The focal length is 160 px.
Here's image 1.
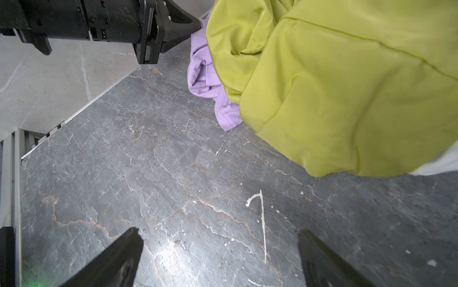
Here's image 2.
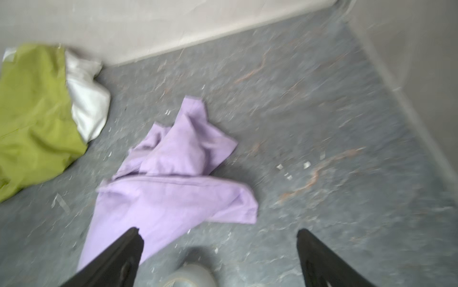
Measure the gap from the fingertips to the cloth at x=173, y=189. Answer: 6.8 inches
